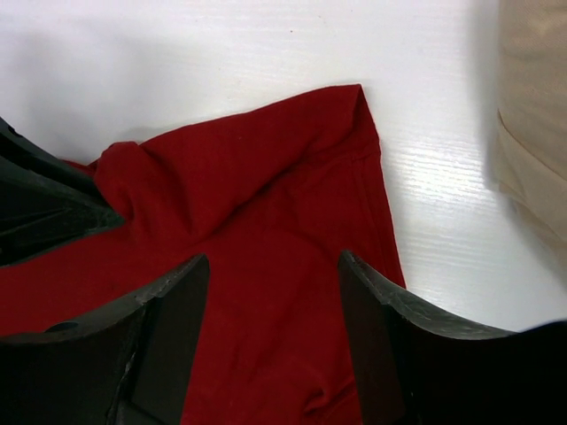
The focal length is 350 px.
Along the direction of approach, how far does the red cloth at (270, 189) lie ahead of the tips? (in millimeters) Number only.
92
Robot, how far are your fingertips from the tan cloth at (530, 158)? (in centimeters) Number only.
14.3
